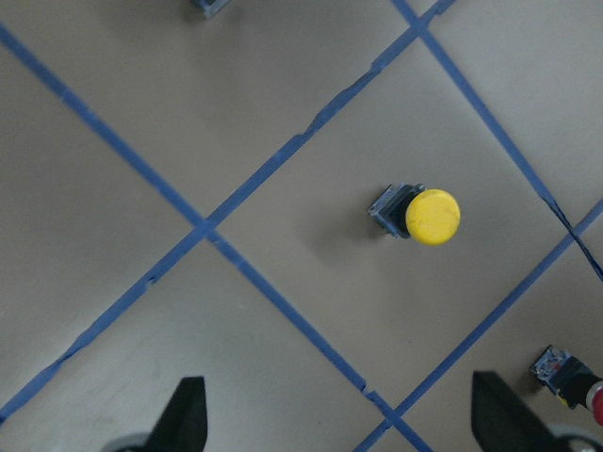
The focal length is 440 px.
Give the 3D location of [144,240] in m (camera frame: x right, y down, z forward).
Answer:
(-0.122, 0.011, 0.336)

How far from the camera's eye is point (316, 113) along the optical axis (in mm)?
350

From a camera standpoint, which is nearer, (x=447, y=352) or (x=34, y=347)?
(x=34, y=347)

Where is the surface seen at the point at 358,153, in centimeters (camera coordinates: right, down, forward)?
(4.5, -5.9, 36.1)

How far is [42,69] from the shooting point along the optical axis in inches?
12.07

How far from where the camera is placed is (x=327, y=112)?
351mm

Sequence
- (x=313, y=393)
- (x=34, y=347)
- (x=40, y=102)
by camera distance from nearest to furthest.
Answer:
(x=40, y=102) → (x=34, y=347) → (x=313, y=393)

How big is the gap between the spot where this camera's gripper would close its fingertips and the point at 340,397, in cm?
24.6

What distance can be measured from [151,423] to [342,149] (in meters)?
0.272

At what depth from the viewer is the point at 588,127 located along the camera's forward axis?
0.402 meters

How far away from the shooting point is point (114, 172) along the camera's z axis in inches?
12.80

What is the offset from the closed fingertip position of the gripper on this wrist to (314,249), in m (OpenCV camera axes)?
(-0.003, -0.039, 0.203)

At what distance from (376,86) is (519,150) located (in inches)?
5.71

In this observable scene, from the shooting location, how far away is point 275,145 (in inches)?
13.63

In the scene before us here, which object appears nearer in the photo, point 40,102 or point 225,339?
point 40,102

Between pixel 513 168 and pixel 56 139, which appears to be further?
pixel 513 168

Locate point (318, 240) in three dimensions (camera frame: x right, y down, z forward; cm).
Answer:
(1.3, 1.2, 36.3)

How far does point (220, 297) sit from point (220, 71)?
0.577 ft

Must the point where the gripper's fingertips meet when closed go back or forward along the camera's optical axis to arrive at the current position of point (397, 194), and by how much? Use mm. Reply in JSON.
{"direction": "forward", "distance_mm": 185}

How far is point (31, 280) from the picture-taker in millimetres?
323

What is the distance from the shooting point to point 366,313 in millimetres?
380

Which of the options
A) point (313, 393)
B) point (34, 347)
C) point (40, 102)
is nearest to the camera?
point (40, 102)

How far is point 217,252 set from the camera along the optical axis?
348 mm

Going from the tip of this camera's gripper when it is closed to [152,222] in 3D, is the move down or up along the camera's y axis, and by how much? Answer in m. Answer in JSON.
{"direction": "up", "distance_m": 0.060}

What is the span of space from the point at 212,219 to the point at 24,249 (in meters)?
0.136

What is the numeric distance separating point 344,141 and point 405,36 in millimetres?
99

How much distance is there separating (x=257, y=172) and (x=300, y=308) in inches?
4.65
